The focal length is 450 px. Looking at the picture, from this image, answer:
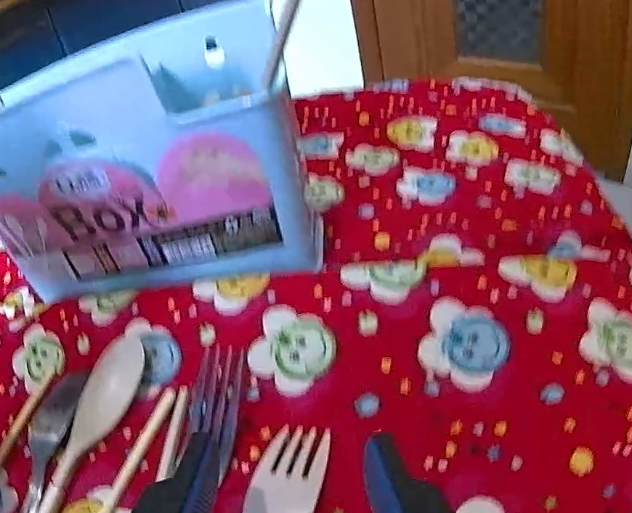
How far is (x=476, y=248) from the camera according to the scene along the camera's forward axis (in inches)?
8.90

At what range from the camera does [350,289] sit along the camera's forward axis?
0.203 meters

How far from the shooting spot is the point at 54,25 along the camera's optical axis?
2.073ft

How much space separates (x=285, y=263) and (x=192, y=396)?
0.084 m

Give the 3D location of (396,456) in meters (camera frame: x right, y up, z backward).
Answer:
(0.020, -0.048, -0.099)

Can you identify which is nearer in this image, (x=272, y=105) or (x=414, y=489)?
(x=414, y=489)

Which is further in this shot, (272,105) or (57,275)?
(57,275)

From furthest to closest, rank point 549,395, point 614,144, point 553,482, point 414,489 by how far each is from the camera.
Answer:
point 614,144 → point 549,395 → point 553,482 → point 414,489

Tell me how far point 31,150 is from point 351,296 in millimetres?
167

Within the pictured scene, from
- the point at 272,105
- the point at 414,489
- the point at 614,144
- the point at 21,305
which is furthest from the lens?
the point at 614,144

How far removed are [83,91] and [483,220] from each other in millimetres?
216

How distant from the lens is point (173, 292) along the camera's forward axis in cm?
22.1

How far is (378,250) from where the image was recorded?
0.246 m

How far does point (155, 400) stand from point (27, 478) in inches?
3.08

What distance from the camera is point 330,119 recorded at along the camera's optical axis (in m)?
0.373

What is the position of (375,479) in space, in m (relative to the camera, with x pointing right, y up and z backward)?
(0.015, -0.054, -0.099)

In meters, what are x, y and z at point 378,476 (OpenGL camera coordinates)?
(0.016, -0.053, -0.098)

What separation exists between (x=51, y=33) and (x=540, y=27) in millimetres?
1191

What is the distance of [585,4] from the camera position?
3.002ft

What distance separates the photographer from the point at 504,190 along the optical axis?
0.876 feet

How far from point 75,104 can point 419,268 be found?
16.9 centimetres

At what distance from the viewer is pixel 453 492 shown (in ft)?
0.430

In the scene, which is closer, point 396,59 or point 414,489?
point 414,489
